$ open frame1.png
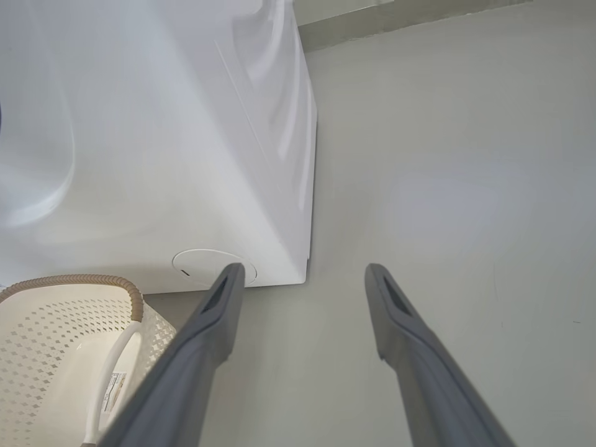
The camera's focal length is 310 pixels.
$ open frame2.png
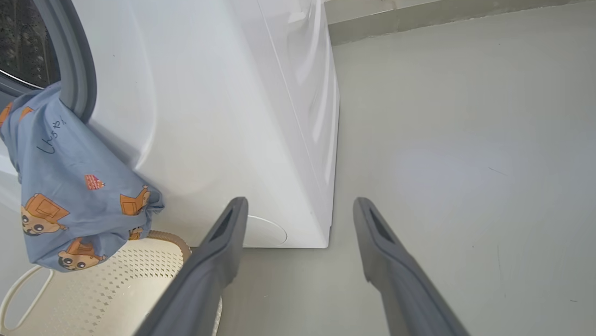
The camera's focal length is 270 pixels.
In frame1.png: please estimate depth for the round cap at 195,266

Around 39.7 centimetres.

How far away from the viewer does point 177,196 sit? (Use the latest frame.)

Depth: 35.2 centimetres.

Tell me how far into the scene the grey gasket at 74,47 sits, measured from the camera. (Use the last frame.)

21.3 centimetres from the camera.

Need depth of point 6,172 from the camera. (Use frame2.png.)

About 36.9 centimetres from the camera.

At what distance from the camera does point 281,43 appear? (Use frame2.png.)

Somewhere near 25.5 centimetres.

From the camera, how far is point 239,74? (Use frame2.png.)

I'd estimate 19.9 centimetres.

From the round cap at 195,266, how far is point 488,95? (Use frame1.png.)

I'd say 58.1 centimetres.

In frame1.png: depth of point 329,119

I'd say 63.7 centimetres.

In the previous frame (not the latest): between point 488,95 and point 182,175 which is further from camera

Point 488,95 is more distant.

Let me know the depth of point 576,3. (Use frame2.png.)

About 65.7 centimetres from the camera.

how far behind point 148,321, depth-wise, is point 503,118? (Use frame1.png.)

Around 17.3 centimetres, I think.

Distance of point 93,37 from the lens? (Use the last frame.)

The depth is 20.7 centimetres.

